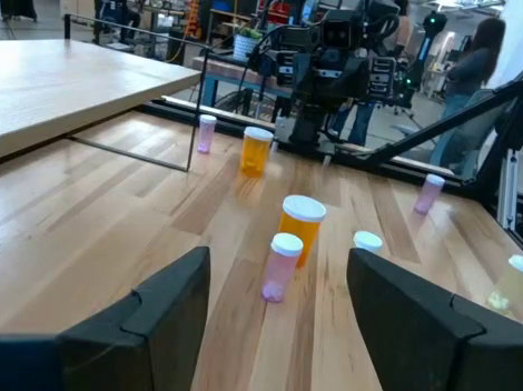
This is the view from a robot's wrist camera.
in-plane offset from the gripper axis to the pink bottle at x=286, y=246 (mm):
right 18, then down 84
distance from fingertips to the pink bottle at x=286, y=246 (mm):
200
